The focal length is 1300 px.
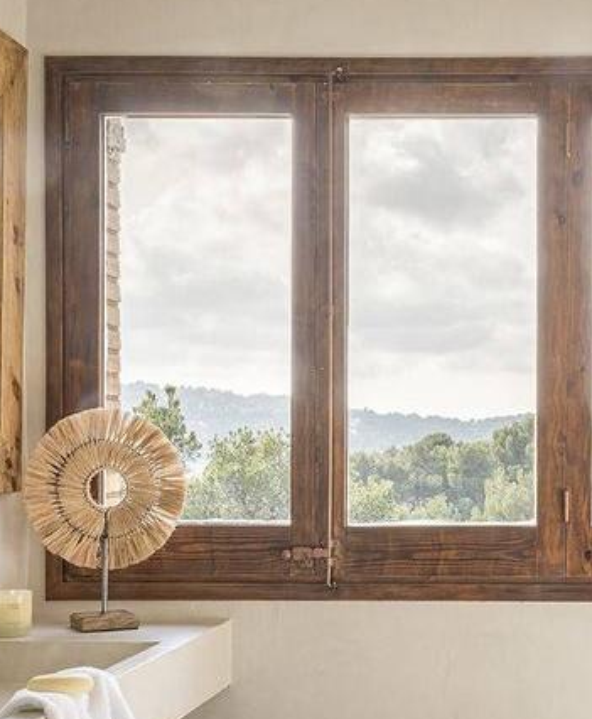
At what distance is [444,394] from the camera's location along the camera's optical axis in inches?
125

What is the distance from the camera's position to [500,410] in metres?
3.15

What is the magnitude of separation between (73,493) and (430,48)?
53.6 inches

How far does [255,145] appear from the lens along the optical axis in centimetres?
326

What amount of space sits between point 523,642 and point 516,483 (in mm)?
386

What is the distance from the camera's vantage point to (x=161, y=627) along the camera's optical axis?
3092 mm

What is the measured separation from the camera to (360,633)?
310cm

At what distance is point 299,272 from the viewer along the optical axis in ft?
10.5

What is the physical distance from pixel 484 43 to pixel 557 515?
45.2 inches

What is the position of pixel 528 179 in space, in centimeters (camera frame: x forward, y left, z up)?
(320, -57, 43)

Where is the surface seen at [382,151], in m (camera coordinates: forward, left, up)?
(3.23, -0.21, 0.50)

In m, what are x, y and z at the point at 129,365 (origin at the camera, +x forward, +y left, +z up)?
(3.25, 0.41, -0.02)

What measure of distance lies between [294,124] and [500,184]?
1.71 feet

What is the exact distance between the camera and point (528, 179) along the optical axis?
3.20m

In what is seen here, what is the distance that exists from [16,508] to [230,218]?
88 centimetres

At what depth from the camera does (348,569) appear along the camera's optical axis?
10.3 feet

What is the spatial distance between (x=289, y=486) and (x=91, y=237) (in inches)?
30.6

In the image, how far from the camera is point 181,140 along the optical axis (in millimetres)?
3269
